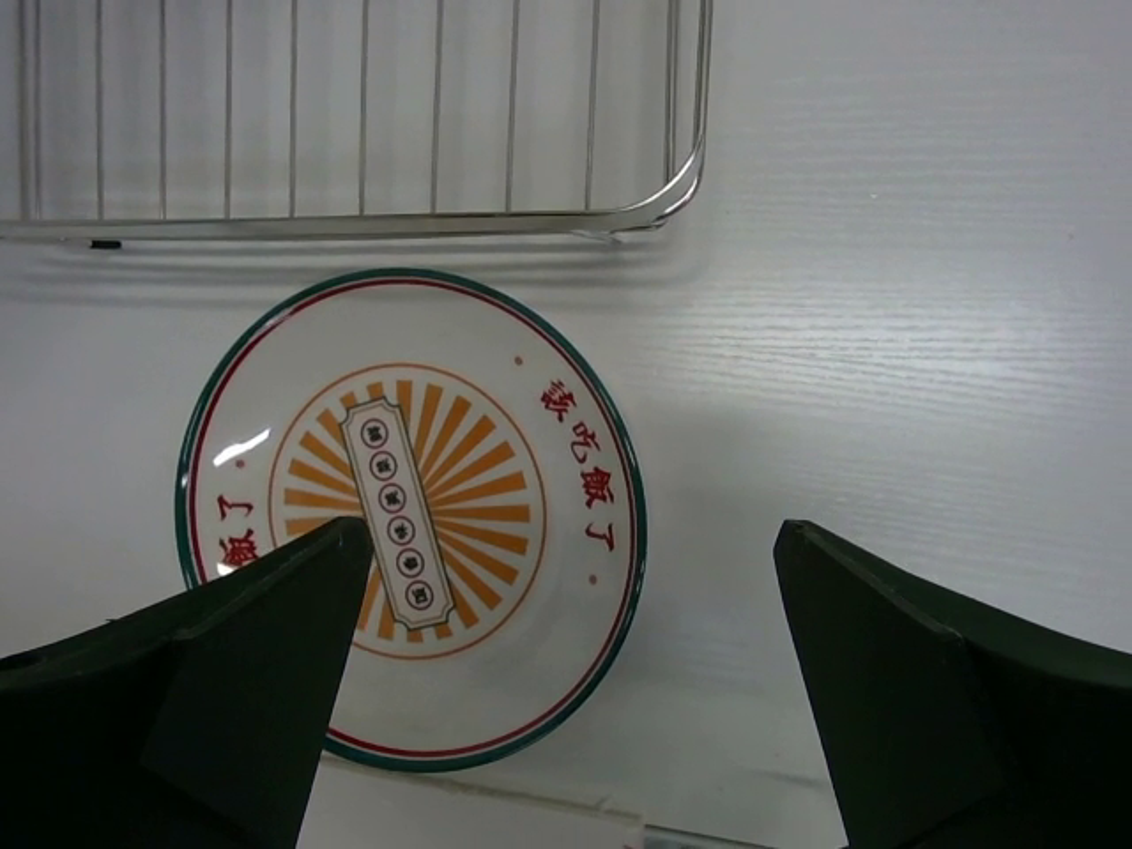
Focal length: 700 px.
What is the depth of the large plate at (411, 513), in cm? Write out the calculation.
Real span ≈ 19.5 cm
Opposite edges: (259, 322), (581, 700)
Span in the image = √((581 − 259)² + (700 − 322)²) = 497 px
Depth = focal length × real span / span in the image = 700 × 19.5 / 497 = 27.5 cm
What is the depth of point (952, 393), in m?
0.248
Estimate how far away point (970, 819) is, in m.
0.077
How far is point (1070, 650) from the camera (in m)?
0.078
